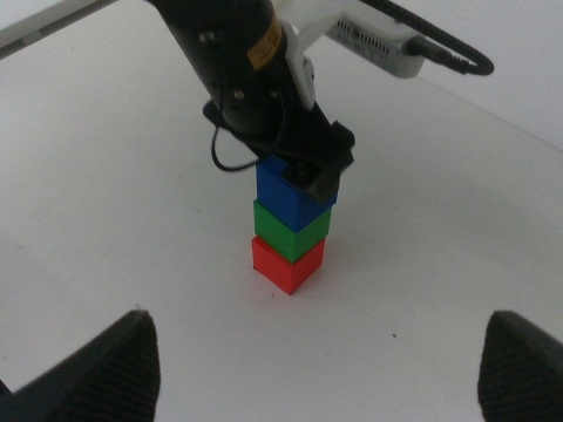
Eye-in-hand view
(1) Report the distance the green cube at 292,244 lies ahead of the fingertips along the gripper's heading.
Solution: 31.6 cm
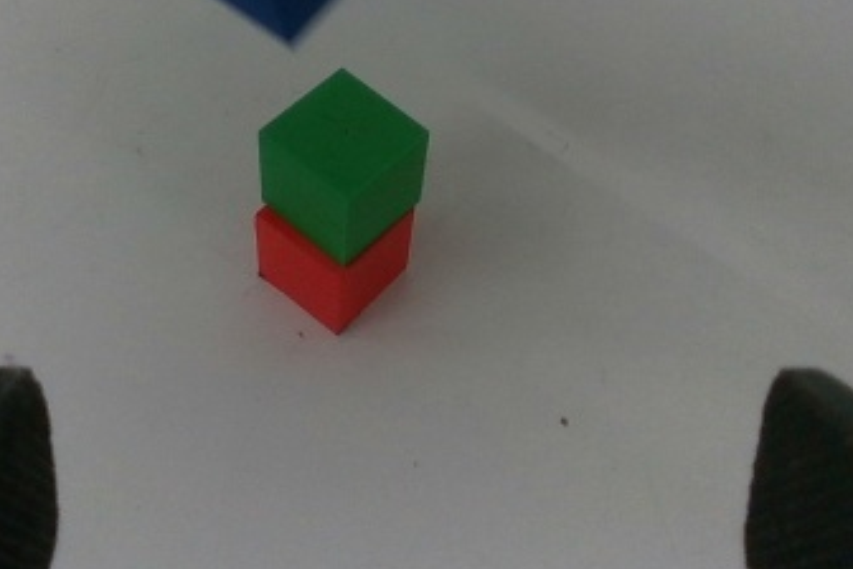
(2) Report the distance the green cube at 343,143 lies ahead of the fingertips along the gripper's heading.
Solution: 32.8 cm
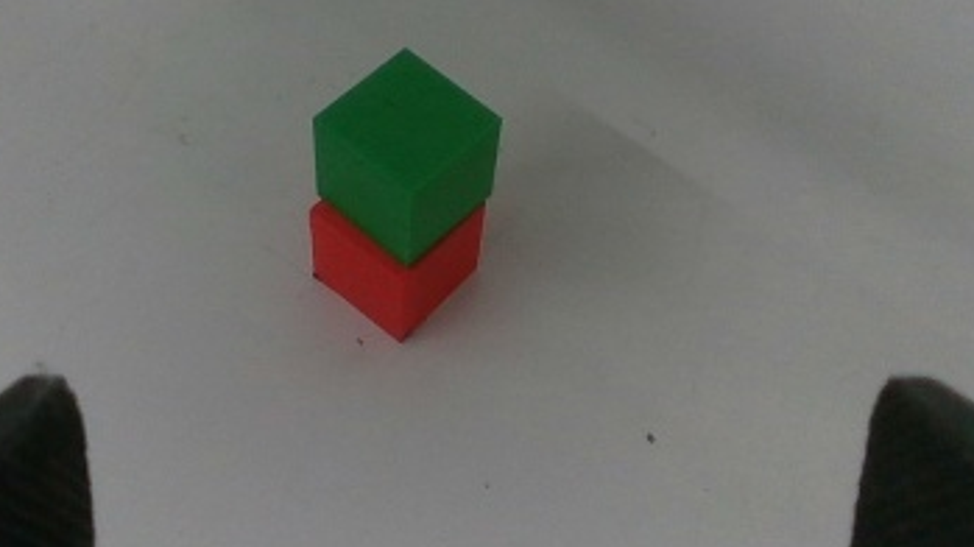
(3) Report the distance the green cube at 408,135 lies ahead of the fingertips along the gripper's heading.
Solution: 32.5 cm
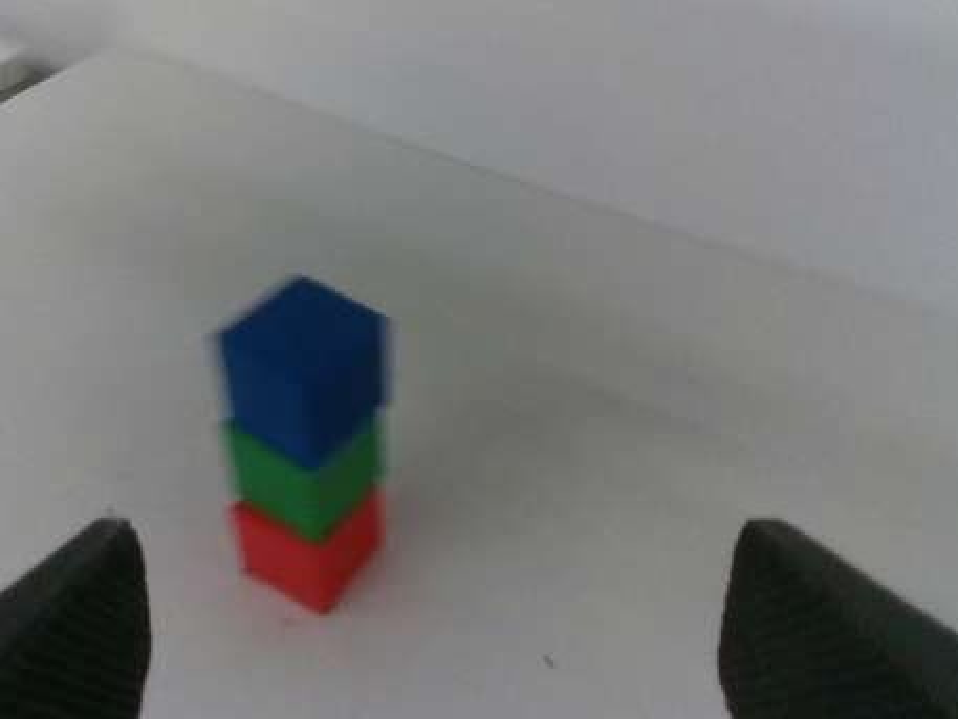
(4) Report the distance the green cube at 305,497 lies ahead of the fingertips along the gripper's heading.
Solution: 24.8 cm
